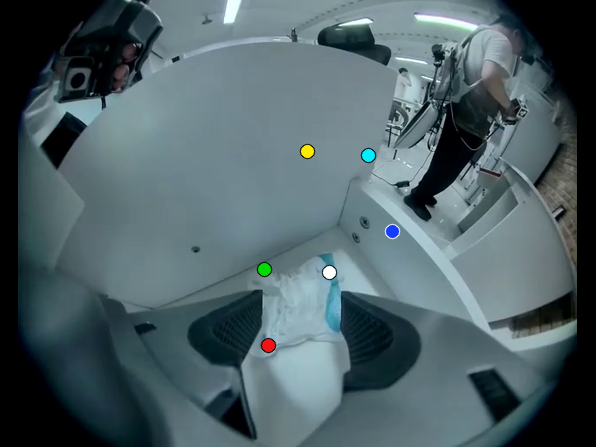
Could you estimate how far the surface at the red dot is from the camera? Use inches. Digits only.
4.2
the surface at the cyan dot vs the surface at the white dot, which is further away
surface at the white dot
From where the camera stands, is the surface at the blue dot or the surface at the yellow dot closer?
surface at the yellow dot
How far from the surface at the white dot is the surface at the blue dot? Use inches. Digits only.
3.3
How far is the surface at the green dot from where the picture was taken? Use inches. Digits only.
6.3
